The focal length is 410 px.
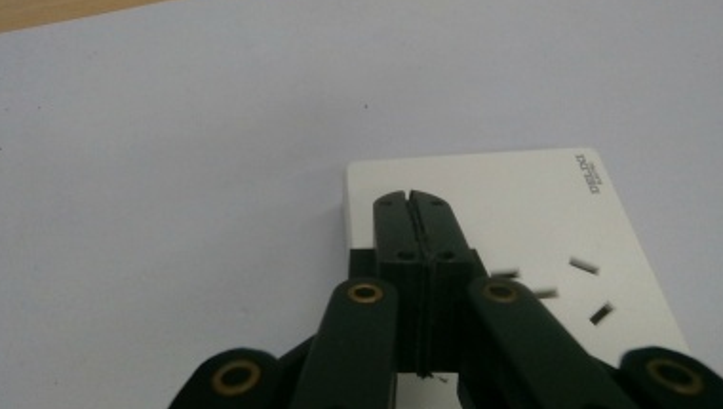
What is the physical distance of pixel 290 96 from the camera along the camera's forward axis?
17.8 cm

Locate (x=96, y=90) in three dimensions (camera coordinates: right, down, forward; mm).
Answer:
(-115, -50, 178)

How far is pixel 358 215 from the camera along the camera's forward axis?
0.108m

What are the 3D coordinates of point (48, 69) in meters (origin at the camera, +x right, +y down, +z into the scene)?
(-0.140, -0.060, 0.183)

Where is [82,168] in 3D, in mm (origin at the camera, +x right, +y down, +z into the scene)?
(-107, -14, 157)

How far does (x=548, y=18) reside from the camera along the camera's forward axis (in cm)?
20.8

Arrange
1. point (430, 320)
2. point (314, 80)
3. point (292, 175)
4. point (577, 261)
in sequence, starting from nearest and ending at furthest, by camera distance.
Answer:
point (430, 320)
point (577, 261)
point (292, 175)
point (314, 80)

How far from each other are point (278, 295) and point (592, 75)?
0.169 meters

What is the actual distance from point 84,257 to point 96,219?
15 millimetres

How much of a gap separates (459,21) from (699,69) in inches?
4.48

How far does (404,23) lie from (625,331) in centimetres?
16.3

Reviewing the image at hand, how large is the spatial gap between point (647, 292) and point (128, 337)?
153mm

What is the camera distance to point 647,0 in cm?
21.6

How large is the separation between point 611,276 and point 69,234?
6.88 inches

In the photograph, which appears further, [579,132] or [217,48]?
[217,48]

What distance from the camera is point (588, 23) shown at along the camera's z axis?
0.676 feet

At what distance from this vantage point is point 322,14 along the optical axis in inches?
8.11

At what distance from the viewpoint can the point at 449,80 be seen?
18.4 cm

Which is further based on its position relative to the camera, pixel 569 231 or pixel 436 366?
pixel 569 231

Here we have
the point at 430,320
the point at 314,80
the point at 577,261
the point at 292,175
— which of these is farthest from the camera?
the point at 314,80

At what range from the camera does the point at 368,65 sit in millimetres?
188

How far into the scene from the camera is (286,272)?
138 millimetres

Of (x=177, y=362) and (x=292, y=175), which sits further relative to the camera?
(x=292, y=175)
